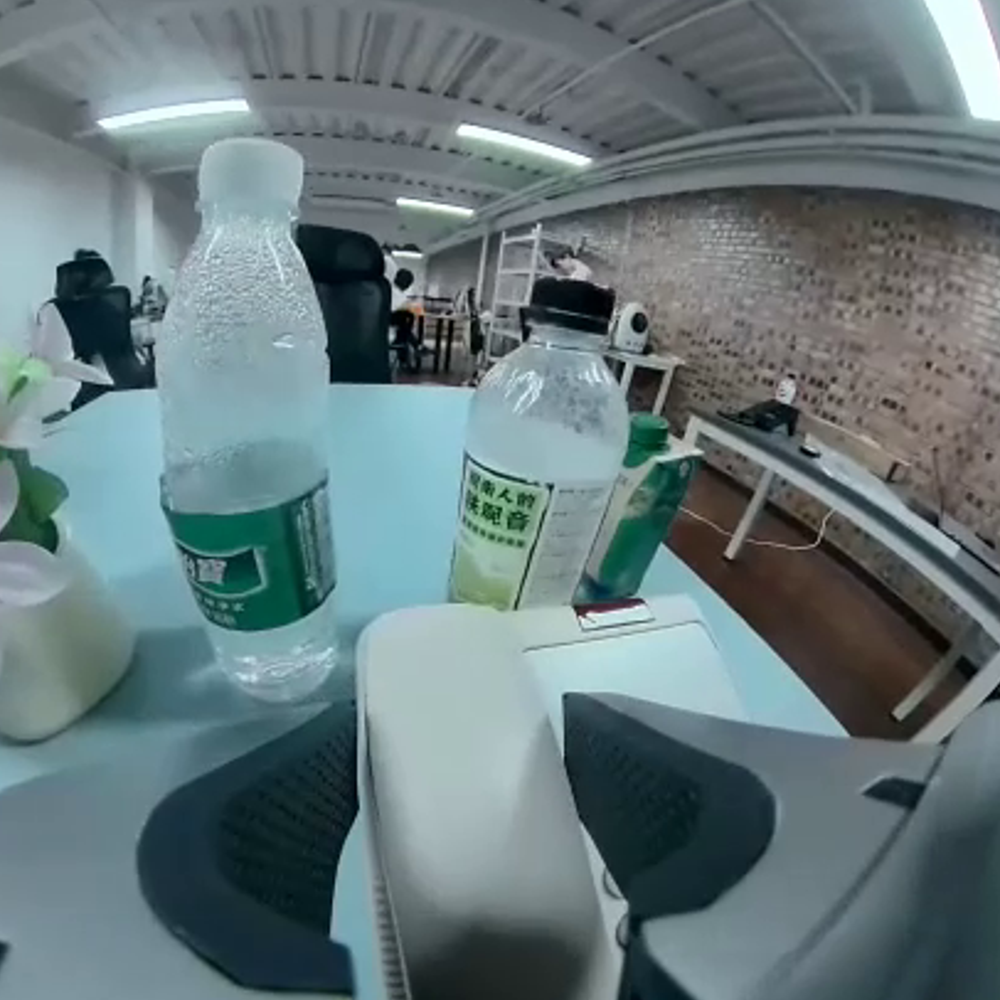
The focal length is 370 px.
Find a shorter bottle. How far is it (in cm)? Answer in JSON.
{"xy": [550, 417], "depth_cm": 12.1}
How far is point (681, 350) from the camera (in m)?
2.913
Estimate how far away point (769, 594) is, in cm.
149.6
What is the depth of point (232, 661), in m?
0.148
